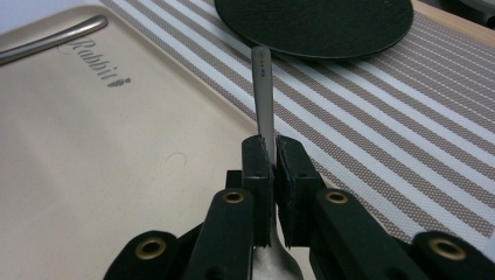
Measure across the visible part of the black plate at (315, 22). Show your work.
Real size ≈ 16.5 cm
Edge pixels: (232, 30), (408, 30)
Apparent size = 408 - 232 = 176 px
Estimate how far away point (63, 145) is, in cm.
19.0
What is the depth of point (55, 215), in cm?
16.2
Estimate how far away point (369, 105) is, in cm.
21.7
